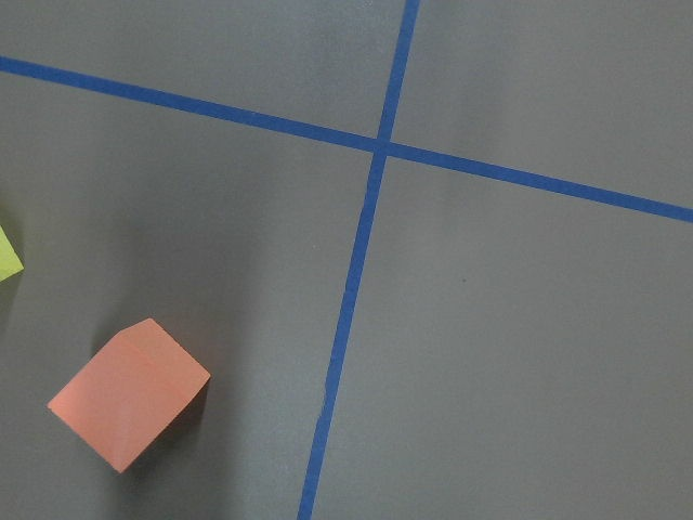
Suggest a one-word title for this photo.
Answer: Block
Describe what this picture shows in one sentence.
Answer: A salmon-orange block sits on a grey surface with two crossing blue lines, and part of a yellow-green object shows at the left edge.
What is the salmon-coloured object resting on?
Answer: It is resting on a grey surface marked with blue lines.
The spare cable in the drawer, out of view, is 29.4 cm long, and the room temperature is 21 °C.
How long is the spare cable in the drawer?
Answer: The spare cable is 29.4 cm long.
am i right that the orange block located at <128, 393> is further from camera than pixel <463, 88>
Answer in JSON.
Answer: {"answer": false}
